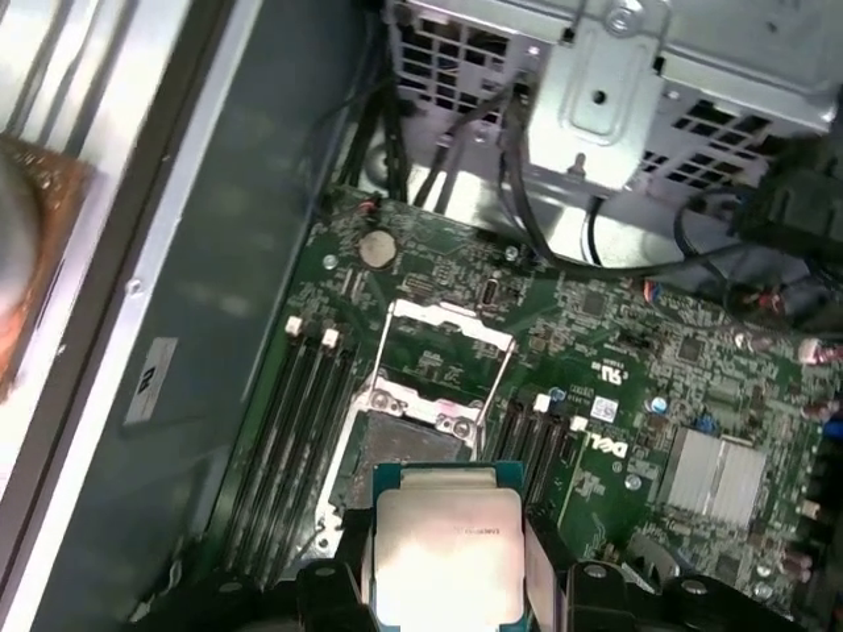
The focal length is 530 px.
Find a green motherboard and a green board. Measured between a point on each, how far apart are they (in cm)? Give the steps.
Green motherboard: at (622, 404), depth ≈ 28.4 cm
Green board: at (593, 342), depth ≈ 28.7 cm
Gap across the image ≈ 3.7 cm
Depth gap = 28.7 − 28.4 = 0.3 cm
Distance = √(gap across the image² + depth gap²) = √(3.7² + 0.3²) = 3.7 cm
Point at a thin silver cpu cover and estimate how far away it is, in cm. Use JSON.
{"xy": [449, 545], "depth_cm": 14.9}
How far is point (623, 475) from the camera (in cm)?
28.1
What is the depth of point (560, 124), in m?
0.21
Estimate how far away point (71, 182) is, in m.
0.31
